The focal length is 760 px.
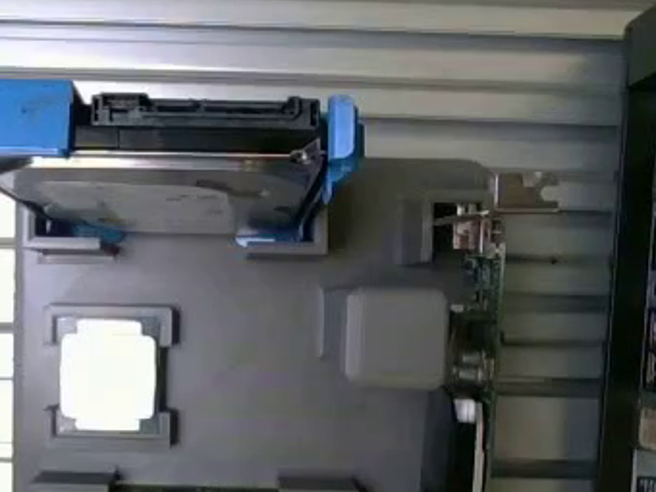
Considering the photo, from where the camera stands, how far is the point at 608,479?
0.352 metres

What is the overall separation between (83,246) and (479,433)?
0.563 ft

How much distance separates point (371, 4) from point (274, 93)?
0.198 ft

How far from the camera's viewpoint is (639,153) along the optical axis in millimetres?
358

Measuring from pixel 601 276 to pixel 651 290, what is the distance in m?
0.026

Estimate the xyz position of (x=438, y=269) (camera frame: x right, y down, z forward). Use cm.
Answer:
(4.9, 1.1, 35.3)

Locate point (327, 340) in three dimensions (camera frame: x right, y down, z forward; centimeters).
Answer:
(-0.1, 4.2, 33.7)

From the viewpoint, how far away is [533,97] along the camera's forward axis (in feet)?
1.233

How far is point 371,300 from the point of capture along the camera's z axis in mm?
216

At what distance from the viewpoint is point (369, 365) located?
21.4cm

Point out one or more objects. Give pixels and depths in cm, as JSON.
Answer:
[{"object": "blue caddy", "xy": [170, 153], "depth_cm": 20.2}, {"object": "grey holder", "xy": [249, 423], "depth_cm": 34.3}, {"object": "CPU", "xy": [110, 379], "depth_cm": 32.5}]

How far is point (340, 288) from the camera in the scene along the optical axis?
32.2 centimetres

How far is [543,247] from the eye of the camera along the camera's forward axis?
1.219ft

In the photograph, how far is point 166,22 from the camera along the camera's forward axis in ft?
1.184

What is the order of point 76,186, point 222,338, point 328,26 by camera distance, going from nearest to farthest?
point 76,186, point 222,338, point 328,26

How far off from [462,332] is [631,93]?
0.144 metres

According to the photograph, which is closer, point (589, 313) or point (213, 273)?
point (213, 273)

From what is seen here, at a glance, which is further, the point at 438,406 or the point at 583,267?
the point at 583,267
